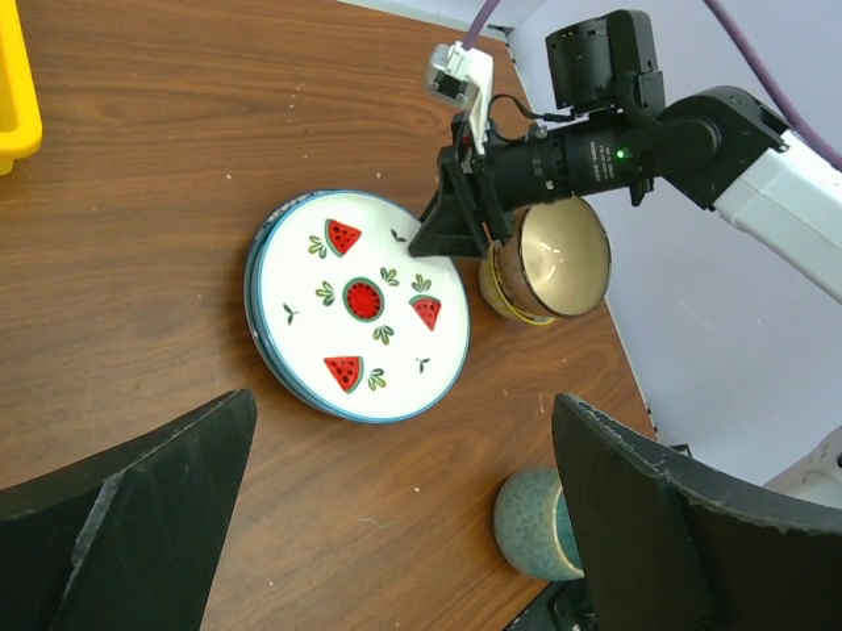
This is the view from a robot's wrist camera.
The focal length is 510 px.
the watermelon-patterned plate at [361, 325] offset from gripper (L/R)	Left by 5 cm
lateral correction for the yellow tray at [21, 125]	Left by 24 cm
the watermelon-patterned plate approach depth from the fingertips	21 cm
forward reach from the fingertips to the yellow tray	21 cm
